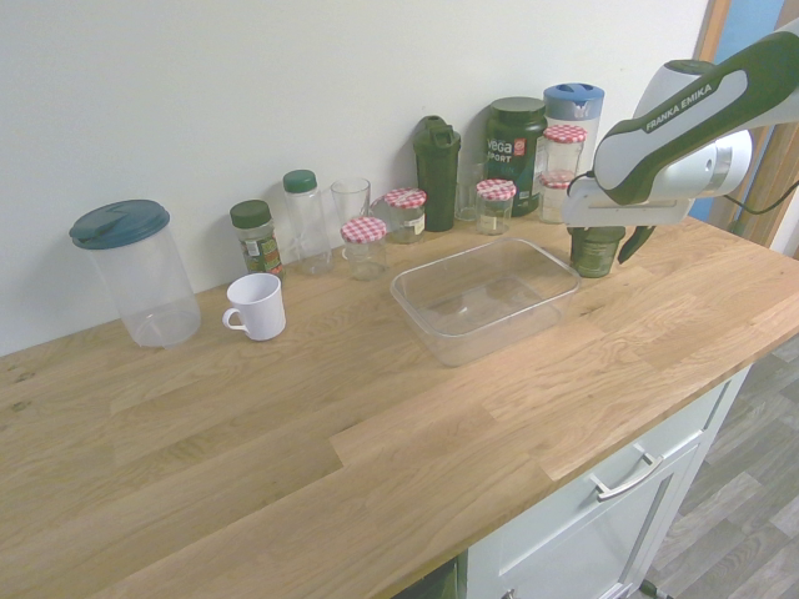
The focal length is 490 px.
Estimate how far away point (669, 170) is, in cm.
55.7
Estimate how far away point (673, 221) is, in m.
0.78
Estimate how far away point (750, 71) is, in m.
0.42
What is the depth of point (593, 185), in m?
0.73
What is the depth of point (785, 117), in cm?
42.8
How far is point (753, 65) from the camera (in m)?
0.42
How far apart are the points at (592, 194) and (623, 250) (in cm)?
18.2
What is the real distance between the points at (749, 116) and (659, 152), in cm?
9.1
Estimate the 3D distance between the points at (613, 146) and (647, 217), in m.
0.25
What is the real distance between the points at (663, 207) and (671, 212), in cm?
1.9
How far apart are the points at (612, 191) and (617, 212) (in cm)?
19.0
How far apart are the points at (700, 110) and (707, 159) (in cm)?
11.5
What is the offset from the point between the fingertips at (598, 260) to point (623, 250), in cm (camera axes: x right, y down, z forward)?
4.0, -1.7, -0.9
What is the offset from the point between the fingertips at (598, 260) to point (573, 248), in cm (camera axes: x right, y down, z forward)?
-5.1, -1.8, -1.9
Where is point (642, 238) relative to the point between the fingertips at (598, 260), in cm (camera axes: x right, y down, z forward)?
5.3, -3.1, -5.0
